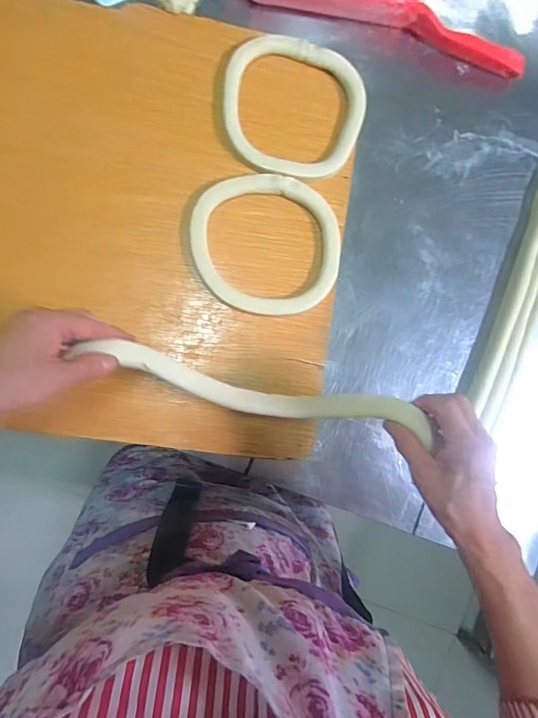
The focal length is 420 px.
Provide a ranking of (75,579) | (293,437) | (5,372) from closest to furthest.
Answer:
(5,372) < (75,579) < (293,437)

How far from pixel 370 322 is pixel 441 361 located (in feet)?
0.363

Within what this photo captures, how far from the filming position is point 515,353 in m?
0.539

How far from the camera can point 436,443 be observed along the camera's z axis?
0.380 meters

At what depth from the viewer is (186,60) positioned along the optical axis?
19.51 inches

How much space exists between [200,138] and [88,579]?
1.605 ft

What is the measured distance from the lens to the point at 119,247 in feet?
1.622

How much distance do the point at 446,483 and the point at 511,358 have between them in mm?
272

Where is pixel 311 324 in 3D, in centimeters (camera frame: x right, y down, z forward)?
(5.2, -4.3, 51.3)

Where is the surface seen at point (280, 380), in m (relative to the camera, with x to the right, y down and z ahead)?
(0.014, 0.026, 0.508)

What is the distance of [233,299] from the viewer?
0.498m

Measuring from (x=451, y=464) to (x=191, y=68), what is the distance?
52.2cm

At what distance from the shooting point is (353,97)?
0.517 m

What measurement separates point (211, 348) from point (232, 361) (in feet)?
0.094

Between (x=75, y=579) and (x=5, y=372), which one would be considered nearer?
(x=5, y=372)

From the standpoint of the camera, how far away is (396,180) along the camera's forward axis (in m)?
0.545

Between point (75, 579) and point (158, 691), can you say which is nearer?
point (158, 691)

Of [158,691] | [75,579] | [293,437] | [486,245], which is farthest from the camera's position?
[486,245]

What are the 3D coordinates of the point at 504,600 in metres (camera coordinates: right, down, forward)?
(0.185, 0.190, 0.327)

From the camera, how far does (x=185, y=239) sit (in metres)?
0.500

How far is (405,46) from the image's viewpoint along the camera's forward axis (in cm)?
55.1

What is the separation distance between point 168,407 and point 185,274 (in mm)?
159
